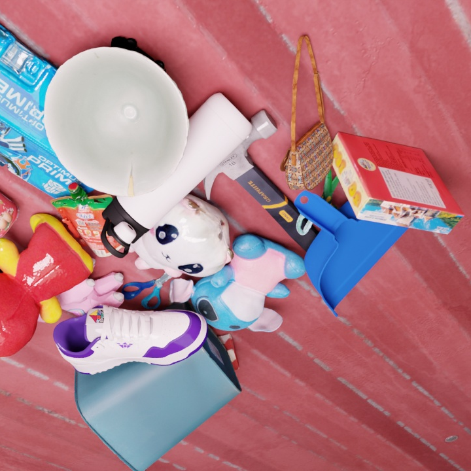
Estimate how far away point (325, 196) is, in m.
0.87
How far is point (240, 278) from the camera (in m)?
0.92
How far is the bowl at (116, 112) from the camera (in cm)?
70.4
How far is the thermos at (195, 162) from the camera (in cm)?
76.0
